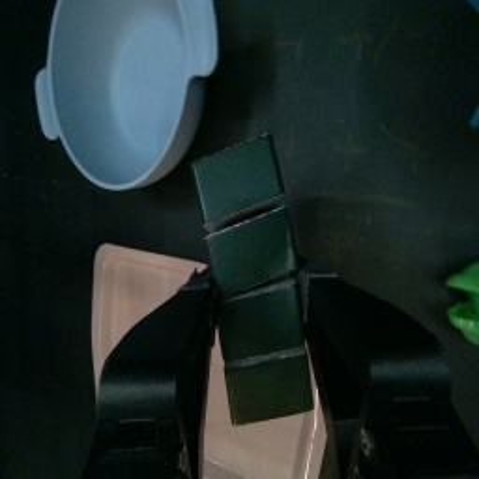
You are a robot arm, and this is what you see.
- From the camera's point of view, which is nearer: the green sushi roll or the plate?
(A) the green sushi roll (B) the plate
- (A)
- Sanity check: how long is the green sushi roll really?
(A) 3 cm (B) 2 cm
- (A)
